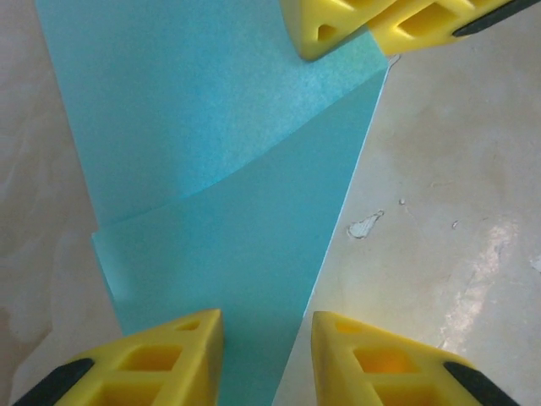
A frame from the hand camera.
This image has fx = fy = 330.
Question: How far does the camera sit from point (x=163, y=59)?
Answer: Its depth is about 4.5 inches.

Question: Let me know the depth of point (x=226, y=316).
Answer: 3.8 inches, roughly.

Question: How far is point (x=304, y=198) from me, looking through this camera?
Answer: Approximately 4.0 inches.

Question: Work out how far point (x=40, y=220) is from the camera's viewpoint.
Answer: Estimated at 4.4 inches.

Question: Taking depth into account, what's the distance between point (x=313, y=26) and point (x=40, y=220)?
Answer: ~4.2 inches

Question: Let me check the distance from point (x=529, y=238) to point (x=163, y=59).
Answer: That's roughly 5.2 inches.

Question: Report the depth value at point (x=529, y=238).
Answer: The depth is 4.0 inches.

